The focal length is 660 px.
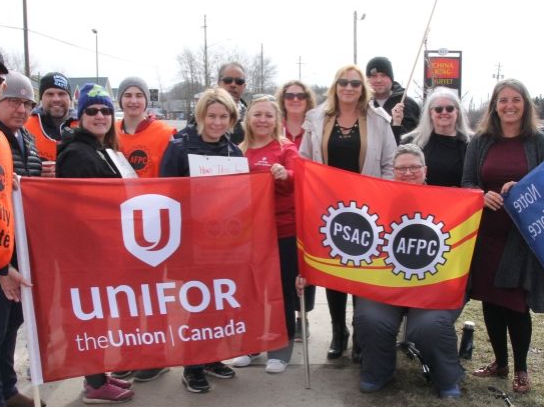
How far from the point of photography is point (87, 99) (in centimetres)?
410

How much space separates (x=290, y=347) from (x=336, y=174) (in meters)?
1.35

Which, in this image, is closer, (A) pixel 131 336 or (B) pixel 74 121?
(A) pixel 131 336

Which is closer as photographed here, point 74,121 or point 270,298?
point 270,298

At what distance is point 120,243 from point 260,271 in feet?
2.95

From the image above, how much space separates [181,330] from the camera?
4.00m

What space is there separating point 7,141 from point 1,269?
68 centimetres

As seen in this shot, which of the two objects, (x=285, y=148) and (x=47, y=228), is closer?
(x=47, y=228)

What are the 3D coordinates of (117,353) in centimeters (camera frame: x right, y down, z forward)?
(-90, 88, 388)

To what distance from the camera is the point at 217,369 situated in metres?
4.61

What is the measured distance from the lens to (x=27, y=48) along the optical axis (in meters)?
29.1

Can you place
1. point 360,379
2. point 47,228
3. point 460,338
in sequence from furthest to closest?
point 460,338 → point 360,379 → point 47,228

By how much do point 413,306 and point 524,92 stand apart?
1.58 metres

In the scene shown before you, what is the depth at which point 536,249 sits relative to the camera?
4.21 meters

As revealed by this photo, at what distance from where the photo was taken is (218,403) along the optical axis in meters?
4.15

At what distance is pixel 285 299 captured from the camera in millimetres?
4704

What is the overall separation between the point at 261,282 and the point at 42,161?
5.45 feet

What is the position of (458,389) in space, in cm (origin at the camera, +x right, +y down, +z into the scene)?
(119, 119, 411)

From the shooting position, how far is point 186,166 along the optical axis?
4.44 m

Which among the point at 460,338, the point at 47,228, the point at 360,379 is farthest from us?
the point at 460,338

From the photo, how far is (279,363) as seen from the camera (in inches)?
183

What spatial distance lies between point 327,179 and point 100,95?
5.00 feet

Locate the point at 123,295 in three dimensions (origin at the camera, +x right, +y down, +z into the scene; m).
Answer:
(-0.87, 0.54, 3.89)
